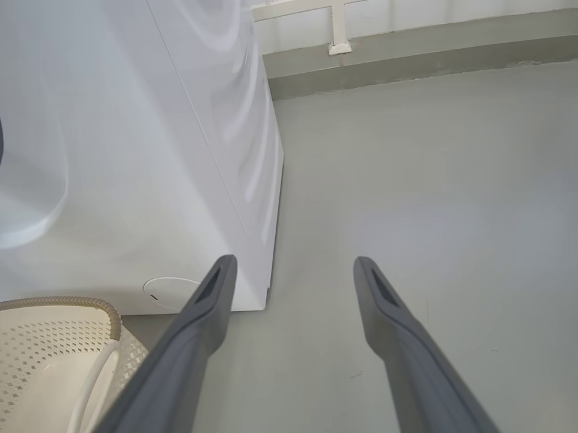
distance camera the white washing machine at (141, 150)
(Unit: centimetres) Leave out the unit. 22.3
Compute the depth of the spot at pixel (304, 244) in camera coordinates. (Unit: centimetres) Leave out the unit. 51.1
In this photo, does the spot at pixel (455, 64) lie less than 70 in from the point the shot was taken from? yes
